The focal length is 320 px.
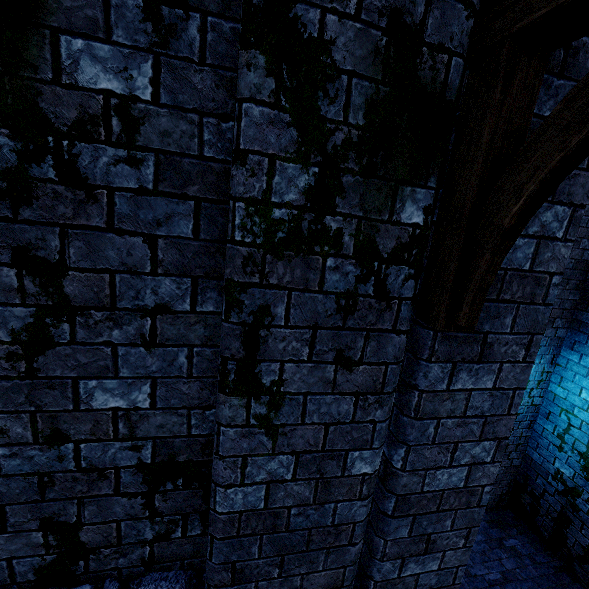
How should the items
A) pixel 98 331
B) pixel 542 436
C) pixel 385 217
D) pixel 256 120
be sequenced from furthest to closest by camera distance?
pixel 542 436 > pixel 98 331 > pixel 385 217 > pixel 256 120

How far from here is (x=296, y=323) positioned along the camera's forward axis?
61.0 inches

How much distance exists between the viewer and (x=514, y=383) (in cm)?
196

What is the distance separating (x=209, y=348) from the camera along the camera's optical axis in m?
1.79

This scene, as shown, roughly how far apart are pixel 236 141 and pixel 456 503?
2.59m

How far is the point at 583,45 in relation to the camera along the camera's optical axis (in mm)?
1493

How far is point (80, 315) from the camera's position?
5.29 feet

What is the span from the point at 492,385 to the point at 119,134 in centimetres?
241

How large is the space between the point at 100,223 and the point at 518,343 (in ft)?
7.77

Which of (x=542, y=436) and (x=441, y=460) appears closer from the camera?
(x=441, y=460)

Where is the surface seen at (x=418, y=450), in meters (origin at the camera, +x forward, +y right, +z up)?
(1.94, 0.77, -0.96)

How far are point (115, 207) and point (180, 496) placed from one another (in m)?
1.75

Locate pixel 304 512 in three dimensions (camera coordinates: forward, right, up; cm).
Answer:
(187, 6, -129)

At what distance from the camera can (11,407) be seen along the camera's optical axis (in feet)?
5.44

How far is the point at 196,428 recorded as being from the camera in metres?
1.90

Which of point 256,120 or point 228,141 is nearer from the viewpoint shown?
point 256,120

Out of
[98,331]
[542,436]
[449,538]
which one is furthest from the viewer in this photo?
[542,436]

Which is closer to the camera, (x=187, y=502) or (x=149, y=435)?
(x=149, y=435)

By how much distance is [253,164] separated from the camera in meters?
1.33

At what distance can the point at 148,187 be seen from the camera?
153 centimetres

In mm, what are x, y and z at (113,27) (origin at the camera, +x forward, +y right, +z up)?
(1358, -745, 1099)

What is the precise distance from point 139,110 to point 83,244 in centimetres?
66

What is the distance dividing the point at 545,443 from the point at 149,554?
299 inches
